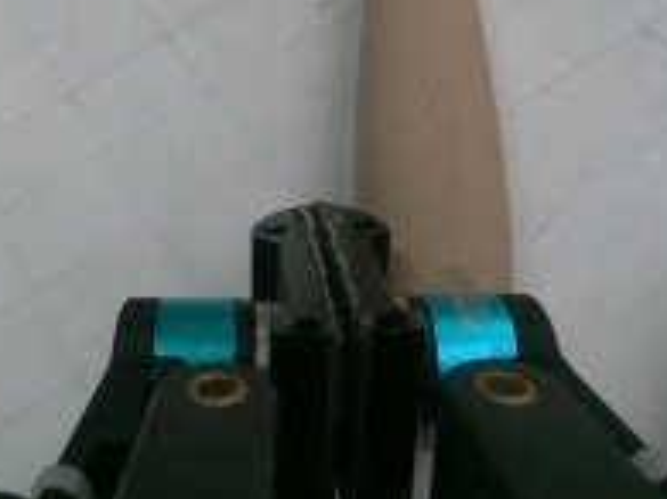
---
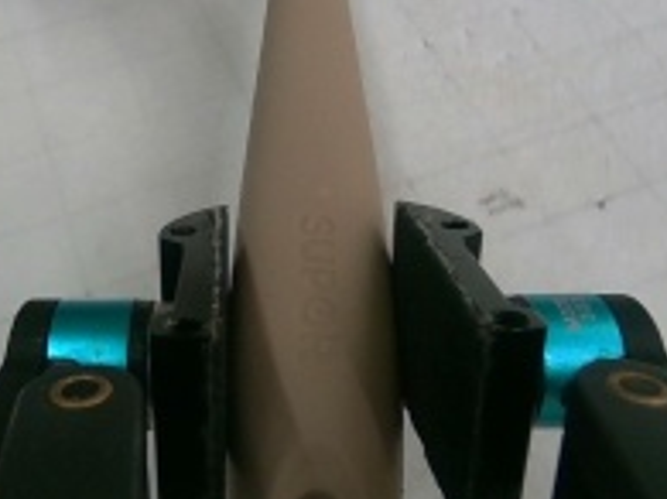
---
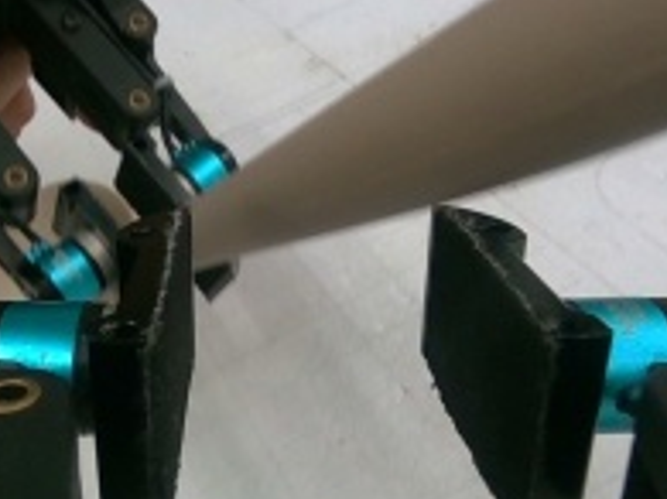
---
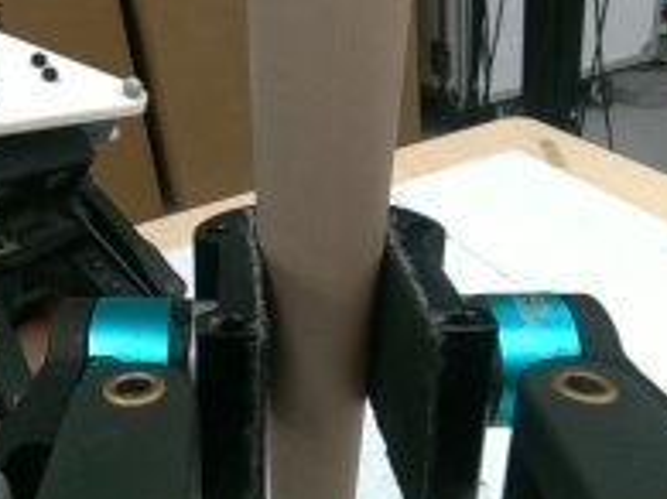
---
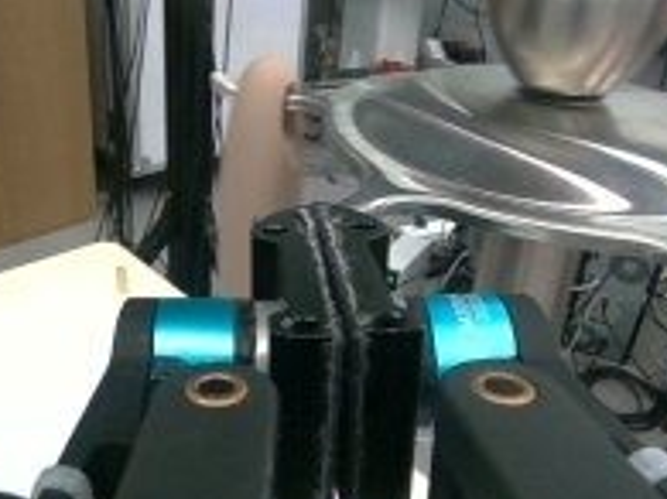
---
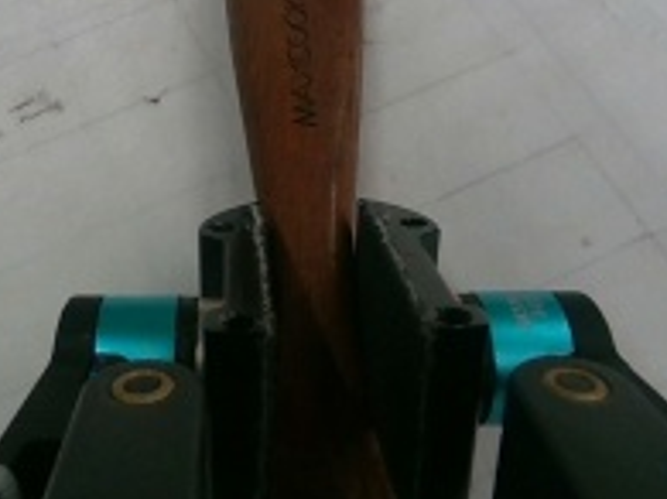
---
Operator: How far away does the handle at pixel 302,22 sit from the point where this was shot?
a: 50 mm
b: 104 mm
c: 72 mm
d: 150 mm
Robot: b
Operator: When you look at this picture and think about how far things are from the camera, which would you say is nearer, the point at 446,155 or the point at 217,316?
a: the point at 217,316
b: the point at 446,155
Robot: a
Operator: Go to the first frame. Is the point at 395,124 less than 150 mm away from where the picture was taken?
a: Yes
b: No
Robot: a
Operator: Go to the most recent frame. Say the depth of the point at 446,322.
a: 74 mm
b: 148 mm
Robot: a
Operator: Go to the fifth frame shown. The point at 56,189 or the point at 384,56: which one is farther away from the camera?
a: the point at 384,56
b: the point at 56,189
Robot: a
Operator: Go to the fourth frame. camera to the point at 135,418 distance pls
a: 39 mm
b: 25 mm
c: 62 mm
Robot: c
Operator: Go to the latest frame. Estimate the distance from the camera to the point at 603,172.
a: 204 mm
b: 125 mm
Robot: b
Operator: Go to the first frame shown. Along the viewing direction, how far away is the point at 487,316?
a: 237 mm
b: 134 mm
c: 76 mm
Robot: c
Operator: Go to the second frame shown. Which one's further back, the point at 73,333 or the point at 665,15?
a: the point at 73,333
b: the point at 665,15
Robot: b
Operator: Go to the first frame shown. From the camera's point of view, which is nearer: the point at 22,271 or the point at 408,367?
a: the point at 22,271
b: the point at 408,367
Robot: b
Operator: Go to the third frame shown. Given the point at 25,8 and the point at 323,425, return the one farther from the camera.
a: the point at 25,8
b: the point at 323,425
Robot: b
